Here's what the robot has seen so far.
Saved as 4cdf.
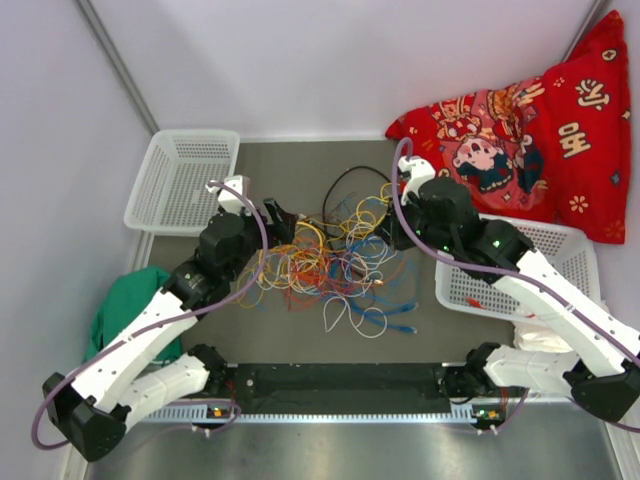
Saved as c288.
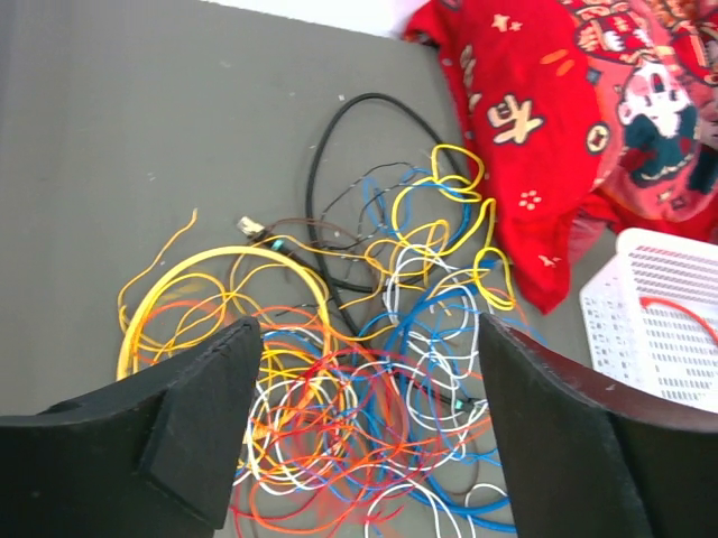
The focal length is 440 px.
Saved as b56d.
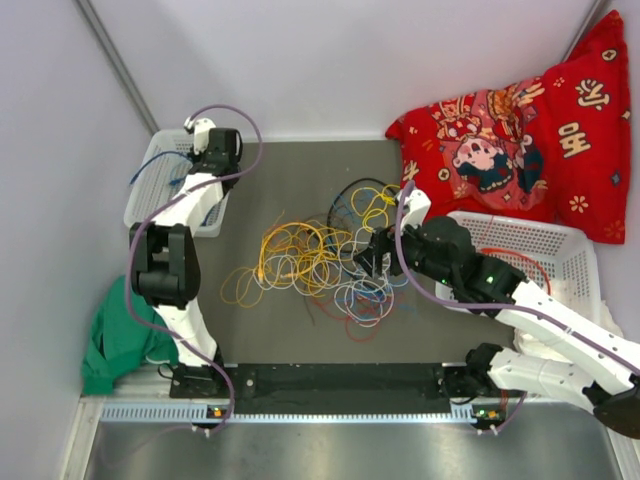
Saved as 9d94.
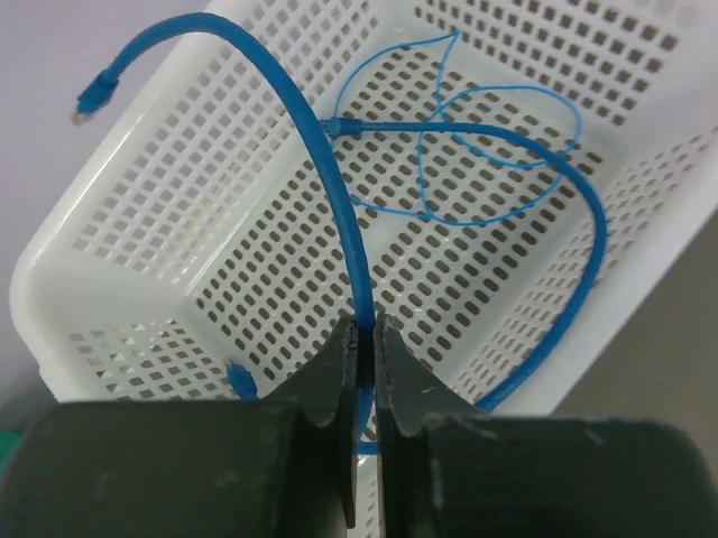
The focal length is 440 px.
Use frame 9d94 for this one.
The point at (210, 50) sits 255 mm from the camera.
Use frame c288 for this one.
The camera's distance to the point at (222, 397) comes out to 111 mm.
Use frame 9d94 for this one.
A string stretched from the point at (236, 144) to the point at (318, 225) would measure 79 mm.
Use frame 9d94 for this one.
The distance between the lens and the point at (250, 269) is 326 mm.
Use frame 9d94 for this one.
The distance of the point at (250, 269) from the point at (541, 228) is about 204 mm.
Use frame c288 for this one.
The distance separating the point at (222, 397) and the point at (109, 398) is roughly 34 mm.
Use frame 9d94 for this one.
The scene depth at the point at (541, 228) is 276 mm.
